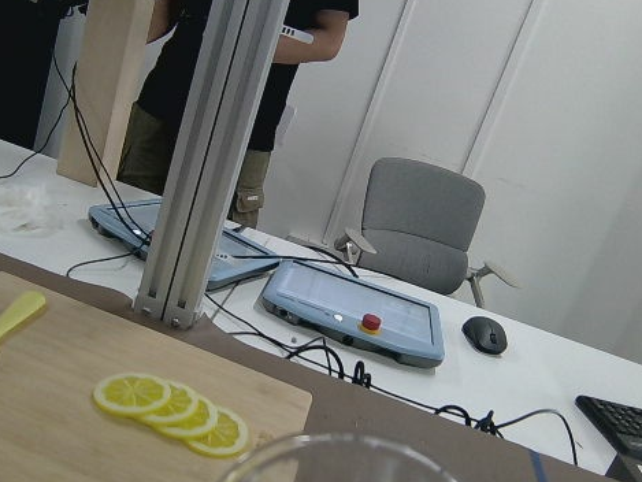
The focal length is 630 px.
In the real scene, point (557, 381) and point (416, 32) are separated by 1.6 m, point to point.
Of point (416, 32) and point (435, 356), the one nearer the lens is point (435, 356).
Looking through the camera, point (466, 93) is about 2.4 m away.
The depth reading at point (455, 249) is 2.2 m.
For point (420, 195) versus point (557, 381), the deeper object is point (420, 195).
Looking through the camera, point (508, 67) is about 2.3 m away.
